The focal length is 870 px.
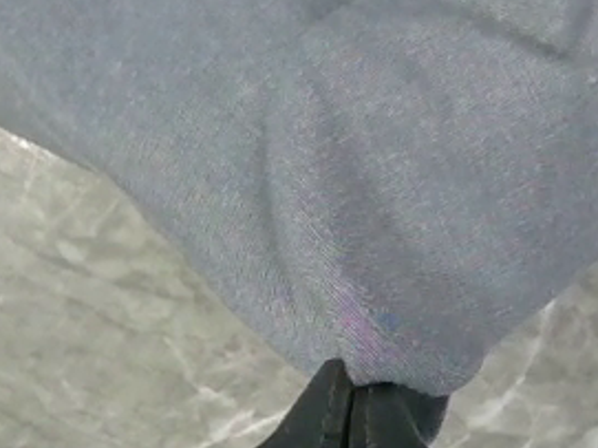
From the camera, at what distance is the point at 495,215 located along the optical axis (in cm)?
17.8

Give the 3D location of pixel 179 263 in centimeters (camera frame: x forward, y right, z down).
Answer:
(28.9, -3.8, 1.3)

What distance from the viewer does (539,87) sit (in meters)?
0.19

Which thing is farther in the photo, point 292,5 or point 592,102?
point 292,5

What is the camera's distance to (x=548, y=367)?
285 mm

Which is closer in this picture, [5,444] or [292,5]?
[292,5]

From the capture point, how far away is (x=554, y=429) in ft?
0.95

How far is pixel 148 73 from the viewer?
241mm

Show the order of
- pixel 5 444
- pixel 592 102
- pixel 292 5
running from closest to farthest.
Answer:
pixel 592 102
pixel 292 5
pixel 5 444

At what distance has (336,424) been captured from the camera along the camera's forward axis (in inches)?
4.39

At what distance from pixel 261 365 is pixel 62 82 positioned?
0.11 metres

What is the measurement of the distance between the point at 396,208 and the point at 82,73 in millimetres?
116

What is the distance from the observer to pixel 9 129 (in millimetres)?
280

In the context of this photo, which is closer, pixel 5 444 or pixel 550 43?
pixel 550 43

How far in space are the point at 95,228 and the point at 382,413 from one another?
19.2 centimetres

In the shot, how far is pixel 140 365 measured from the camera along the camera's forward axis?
30.0cm

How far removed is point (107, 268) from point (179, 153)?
0.08 metres

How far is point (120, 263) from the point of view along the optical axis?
0.29 meters

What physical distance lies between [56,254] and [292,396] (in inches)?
3.58

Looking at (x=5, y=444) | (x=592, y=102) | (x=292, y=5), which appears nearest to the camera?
(x=592, y=102)

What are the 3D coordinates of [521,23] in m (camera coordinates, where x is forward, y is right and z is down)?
(0.197, 0.051, -0.046)

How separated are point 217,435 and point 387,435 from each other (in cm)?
20.9

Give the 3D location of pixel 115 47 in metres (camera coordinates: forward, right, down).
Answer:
(0.247, -0.050, -0.048)
